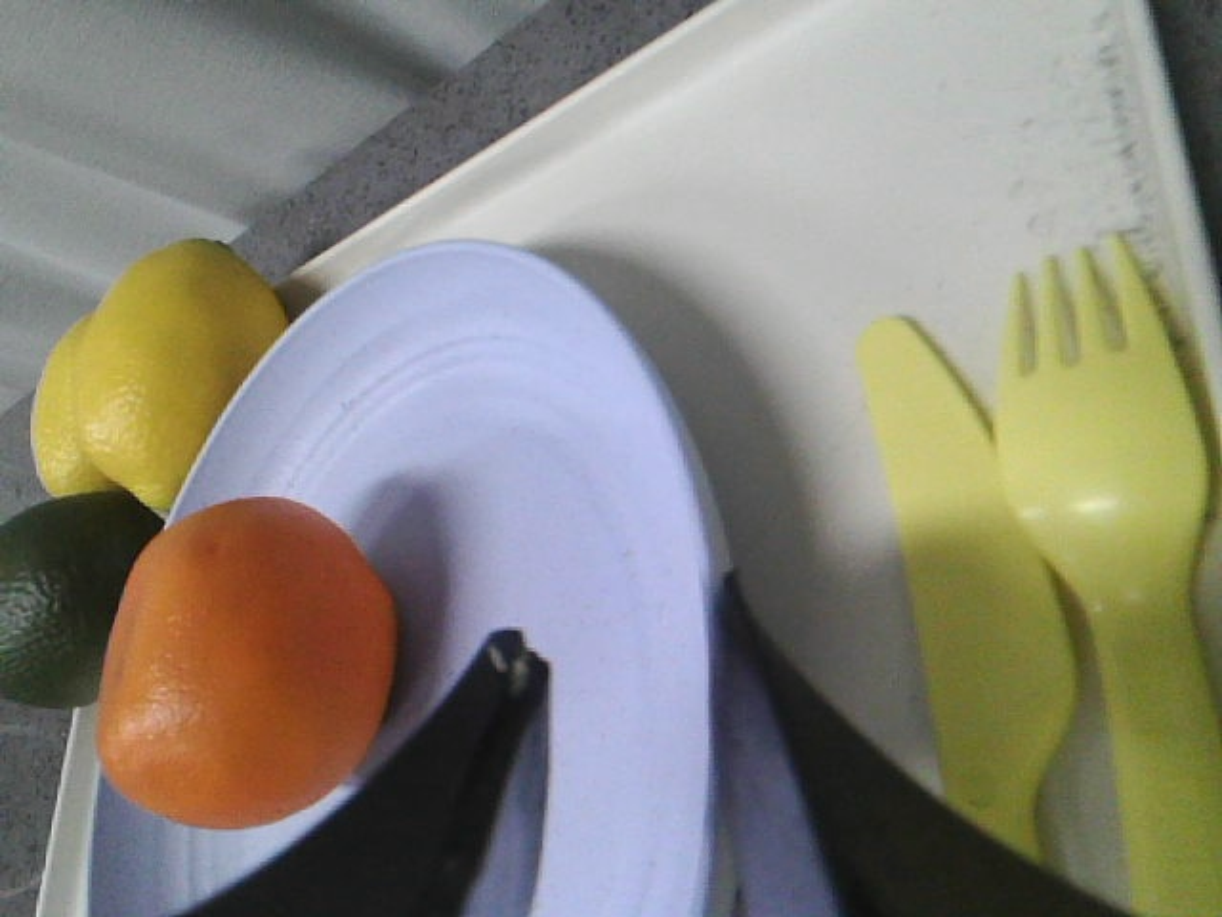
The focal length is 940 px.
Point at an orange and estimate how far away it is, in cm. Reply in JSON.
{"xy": [249, 669], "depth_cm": 18.6}
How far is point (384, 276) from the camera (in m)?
0.240
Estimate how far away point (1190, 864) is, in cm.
11.5
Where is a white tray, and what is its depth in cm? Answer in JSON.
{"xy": [799, 170], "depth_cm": 19.6}
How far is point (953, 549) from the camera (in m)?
0.147
